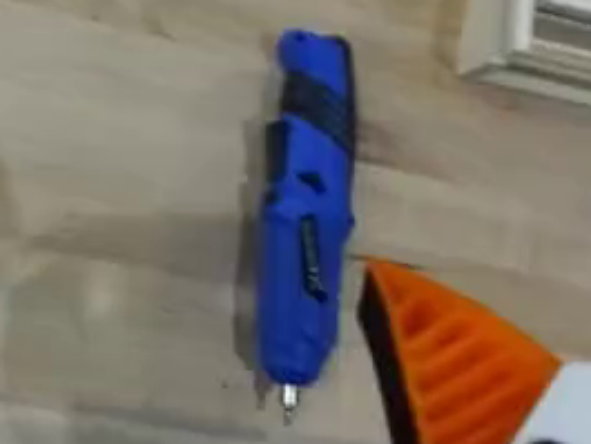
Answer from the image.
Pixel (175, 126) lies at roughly 48.7 cm from the camera.
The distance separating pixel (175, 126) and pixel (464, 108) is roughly 19.2 cm.
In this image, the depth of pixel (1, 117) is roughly 45.2 cm.
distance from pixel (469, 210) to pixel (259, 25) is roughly 18.0 cm
